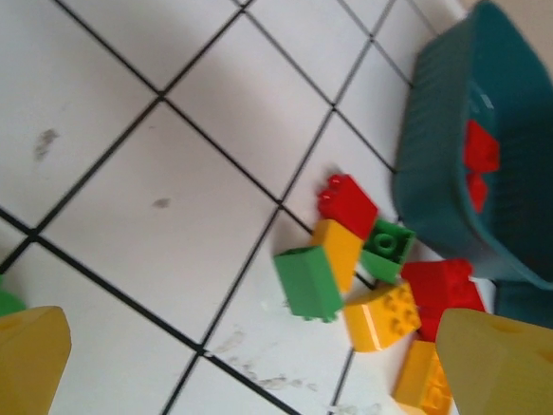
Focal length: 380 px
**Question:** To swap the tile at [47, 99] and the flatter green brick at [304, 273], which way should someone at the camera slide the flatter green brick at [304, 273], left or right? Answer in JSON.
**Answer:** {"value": "left"}

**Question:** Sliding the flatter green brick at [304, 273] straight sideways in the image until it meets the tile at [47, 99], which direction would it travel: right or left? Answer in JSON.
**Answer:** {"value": "left"}

